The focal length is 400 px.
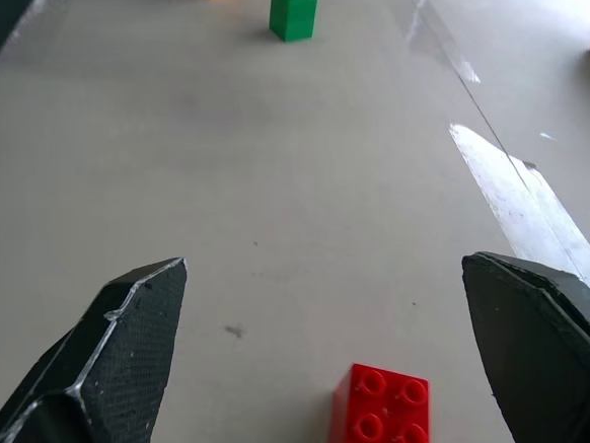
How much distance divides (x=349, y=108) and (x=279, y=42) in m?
0.109

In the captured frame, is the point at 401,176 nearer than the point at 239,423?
No

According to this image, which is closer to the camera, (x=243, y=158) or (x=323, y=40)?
(x=243, y=158)

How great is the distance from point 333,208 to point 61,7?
1.086 ft

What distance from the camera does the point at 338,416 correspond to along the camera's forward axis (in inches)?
6.10

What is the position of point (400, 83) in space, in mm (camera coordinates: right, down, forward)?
(92, -119, 346)

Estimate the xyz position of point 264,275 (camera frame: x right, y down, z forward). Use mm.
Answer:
(-16, 29, 211)

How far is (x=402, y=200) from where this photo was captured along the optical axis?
25.8 centimetres

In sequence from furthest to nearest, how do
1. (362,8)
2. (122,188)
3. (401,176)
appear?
(362,8) > (401,176) > (122,188)

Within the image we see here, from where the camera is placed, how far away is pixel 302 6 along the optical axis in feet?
1.156

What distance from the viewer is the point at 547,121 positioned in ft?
1.098

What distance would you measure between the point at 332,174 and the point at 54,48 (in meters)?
0.256

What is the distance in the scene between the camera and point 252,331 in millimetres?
190

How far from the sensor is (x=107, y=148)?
0.258 m

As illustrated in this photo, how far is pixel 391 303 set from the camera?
0.208m

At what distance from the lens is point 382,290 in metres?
0.213

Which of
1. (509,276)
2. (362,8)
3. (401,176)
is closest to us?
(509,276)

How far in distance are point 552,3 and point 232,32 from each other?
1.381 ft

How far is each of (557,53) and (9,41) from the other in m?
0.521

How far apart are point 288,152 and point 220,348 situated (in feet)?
0.466

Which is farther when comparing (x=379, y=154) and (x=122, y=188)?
(x=379, y=154)

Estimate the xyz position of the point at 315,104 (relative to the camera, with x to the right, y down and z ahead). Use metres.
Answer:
(0.016, -0.091, 0.312)

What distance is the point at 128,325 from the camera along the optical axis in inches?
2.75
